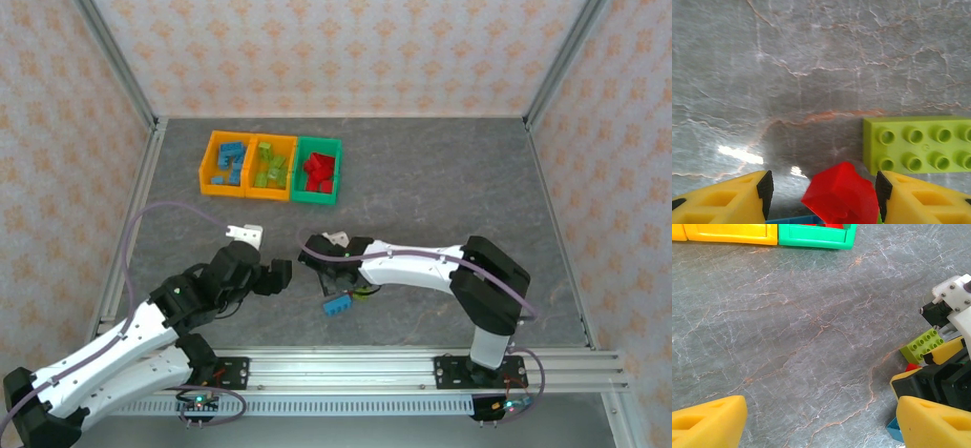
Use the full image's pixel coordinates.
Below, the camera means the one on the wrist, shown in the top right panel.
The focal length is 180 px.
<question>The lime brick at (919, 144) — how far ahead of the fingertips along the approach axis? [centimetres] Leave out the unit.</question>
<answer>1.5</answer>
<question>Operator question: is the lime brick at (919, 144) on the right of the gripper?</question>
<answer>yep</answer>
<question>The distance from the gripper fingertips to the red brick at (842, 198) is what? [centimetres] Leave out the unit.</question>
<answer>1.4</answer>
